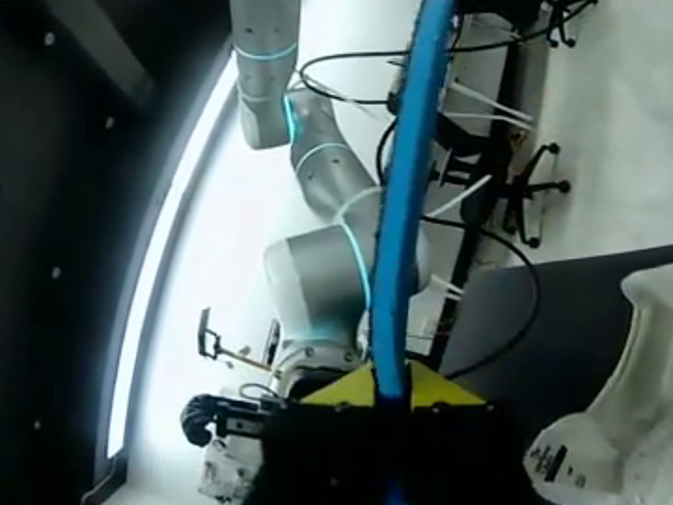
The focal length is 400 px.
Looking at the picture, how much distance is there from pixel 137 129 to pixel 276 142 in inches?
129.18

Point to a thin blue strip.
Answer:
(398, 237)

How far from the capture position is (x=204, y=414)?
2.524m

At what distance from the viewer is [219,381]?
11.081ft

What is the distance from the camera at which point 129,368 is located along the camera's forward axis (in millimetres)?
3185

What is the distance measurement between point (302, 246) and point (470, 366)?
0.489m

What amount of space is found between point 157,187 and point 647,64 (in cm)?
364.3

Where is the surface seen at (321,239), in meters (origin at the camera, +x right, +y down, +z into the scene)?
(-0.015, -0.013, 0.403)

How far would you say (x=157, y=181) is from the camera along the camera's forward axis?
10.548 feet

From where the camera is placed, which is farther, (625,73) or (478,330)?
(625,73)

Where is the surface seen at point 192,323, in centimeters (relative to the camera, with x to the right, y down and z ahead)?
(-133.5, 66.0, 343.5)

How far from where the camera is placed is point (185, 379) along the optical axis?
3422 mm

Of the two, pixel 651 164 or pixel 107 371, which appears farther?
pixel 107 371

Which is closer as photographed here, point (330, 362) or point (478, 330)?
point (330, 362)

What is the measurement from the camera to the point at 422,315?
130.47 inches

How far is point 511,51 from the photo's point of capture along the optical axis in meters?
3.294

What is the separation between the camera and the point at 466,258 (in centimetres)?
330.2

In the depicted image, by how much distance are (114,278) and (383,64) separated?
3229 mm
